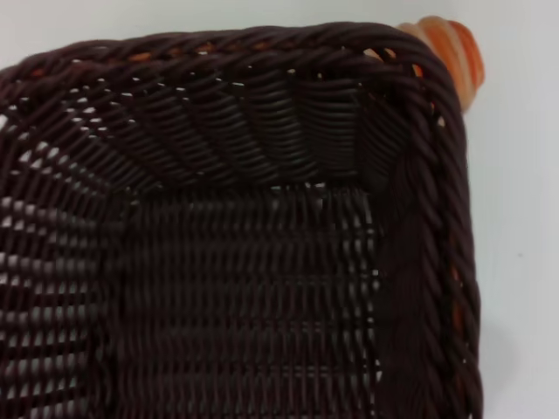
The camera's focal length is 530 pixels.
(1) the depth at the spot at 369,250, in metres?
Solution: around 0.307 metres
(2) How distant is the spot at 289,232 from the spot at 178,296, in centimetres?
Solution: around 7.8 centimetres
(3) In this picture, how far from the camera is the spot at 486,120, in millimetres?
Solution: around 316 millimetres
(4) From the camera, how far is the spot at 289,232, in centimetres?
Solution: around 31.5 centimetres
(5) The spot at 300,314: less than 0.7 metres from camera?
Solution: yes
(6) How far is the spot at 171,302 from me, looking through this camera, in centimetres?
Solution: around 32.3 centimetres
